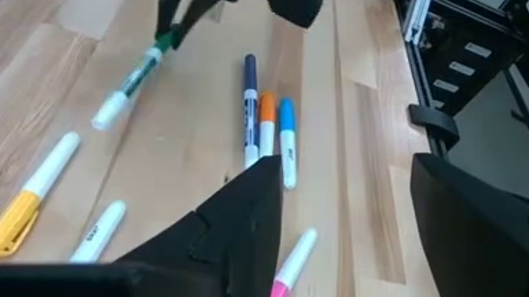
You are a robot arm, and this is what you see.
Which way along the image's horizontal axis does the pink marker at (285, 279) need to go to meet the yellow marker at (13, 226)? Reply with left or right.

left

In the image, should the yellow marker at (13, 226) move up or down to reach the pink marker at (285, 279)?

down

